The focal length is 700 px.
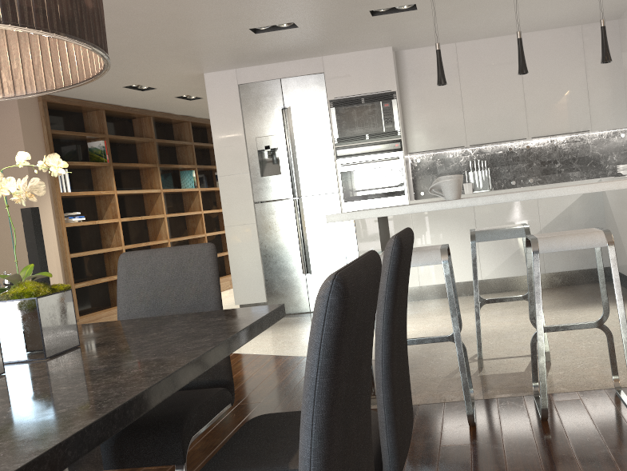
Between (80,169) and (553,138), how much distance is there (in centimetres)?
522

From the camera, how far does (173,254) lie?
258 centimetres

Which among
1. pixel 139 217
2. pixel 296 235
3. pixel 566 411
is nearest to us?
pixel 566 411

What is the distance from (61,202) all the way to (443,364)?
15.8 feet

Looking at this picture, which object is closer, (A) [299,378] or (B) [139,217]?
(A) [299,378]

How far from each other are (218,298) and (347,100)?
4717 millimetres

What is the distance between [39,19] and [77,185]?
7.17m

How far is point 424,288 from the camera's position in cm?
691

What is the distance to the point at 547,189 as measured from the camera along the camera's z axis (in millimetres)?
3307

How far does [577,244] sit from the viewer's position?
2.89 m

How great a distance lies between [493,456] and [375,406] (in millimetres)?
966

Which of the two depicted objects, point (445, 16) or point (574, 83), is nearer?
point (445, 16)

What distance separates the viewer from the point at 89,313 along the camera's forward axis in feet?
26.3

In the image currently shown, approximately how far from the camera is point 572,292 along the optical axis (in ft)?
20.3

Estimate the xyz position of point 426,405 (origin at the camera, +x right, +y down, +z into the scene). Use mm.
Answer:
(566, 848, 3462)

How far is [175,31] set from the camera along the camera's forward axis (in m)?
5.55

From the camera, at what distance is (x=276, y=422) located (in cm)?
188

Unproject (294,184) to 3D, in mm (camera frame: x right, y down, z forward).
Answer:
(-184, -512, 7127)

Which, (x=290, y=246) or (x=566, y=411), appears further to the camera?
(x=290, y=246)

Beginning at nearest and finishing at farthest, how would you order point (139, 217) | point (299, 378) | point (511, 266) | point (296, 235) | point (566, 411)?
point (566, 411) < point (299, 378) < point (511, 266) < point (296, 235) < point (139, 217)

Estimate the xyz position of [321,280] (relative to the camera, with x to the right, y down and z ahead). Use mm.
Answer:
(85, 450, 7087)

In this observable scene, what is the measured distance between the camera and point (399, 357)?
1.60m

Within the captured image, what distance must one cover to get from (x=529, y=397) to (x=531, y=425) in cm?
41
